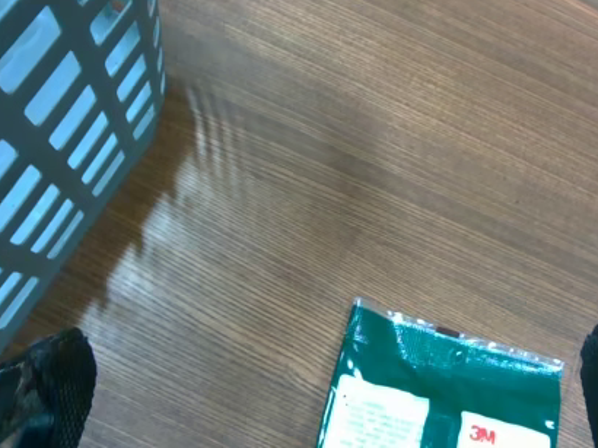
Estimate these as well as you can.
In the gripper's frame, the grey plastic lattice basket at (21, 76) sits relative to its pointing line, up or down, at four centimetres up.
The distance between the lens and the grey plastic lattice basket is fourteen centimetres.
Aligning the TCP with the grey plastic lattice basket requires a shift to the left.
